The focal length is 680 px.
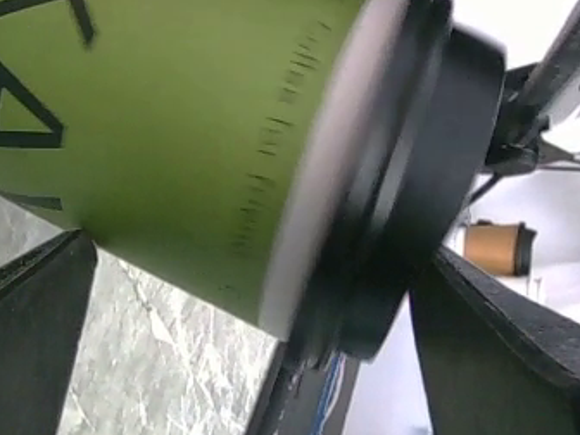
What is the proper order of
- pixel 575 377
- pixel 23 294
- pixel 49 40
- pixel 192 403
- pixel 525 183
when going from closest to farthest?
pixel 575 377 < pixel 23 294 < pixel 49 40 < pixel 192 403 < pixel 525 183

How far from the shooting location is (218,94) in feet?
0.40

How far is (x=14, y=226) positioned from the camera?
0.21m

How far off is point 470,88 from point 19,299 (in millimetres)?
85

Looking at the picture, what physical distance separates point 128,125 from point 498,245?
3.072 feet

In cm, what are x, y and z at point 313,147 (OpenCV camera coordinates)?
(0.4, -1.2, 11.7)

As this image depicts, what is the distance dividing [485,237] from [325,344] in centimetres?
92.7

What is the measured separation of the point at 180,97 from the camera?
0.12 m

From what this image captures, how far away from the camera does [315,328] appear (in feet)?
0.42

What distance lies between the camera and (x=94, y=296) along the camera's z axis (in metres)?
0.25

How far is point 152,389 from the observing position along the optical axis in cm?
29.1

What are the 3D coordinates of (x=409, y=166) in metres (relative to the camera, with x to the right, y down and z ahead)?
(0.020, -0.009, 0.116)

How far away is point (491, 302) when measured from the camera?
0.10 m

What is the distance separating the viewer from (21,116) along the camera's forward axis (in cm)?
13.4

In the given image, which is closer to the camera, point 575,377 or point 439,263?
point 575,377

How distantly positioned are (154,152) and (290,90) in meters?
0.03

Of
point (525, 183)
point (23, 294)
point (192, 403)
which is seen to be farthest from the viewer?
point (525, 183)

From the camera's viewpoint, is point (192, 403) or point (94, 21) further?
point (192, 403)

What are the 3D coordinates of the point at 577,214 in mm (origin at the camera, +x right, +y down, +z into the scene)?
(500, -6, 1186)

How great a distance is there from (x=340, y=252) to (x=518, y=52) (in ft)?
2.85

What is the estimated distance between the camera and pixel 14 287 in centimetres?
10.8

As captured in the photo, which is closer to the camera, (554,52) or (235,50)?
(235,50)

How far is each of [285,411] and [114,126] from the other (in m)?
0.33
